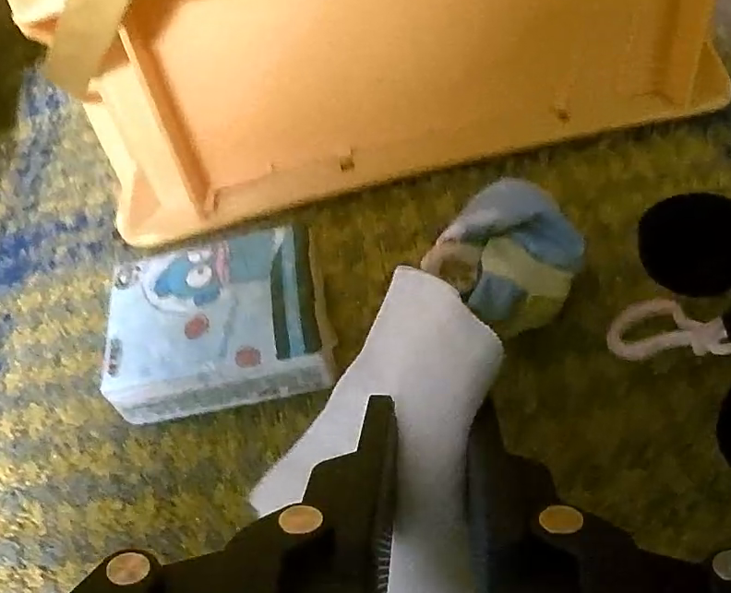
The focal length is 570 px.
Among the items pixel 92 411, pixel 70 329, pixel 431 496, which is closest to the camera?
pixel 431 496

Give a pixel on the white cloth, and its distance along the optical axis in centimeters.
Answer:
(418,426), 11.6 centimeters

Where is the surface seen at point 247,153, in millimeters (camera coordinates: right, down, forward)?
(-46, -55, 212)

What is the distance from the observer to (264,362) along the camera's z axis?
0.510ft

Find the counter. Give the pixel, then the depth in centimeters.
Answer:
(3, 426), 18.3 centimeters

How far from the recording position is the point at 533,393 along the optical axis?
16.4cm

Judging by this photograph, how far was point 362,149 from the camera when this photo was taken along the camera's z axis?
0.221m

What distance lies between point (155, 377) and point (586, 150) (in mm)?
191

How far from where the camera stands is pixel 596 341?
0.171m

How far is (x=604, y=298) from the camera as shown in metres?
0.180

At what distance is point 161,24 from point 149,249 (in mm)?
97

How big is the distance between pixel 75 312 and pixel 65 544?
0.096 meters

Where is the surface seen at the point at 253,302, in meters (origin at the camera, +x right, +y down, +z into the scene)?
(-0.033, 0.002, 0.165)

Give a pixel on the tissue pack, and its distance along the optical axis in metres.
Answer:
(215, 329), 0.162 metres

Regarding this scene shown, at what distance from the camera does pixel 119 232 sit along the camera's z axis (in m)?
0.234

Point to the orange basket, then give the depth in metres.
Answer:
(400, 76), 0.199 metres

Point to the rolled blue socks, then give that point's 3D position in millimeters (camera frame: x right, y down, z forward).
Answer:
[515, 269], at (44, -8, 163)

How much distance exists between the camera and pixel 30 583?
0.145 meters

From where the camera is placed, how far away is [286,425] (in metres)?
0.171

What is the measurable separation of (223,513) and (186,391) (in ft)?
0.123

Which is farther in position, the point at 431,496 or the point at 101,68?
the point at 101,68
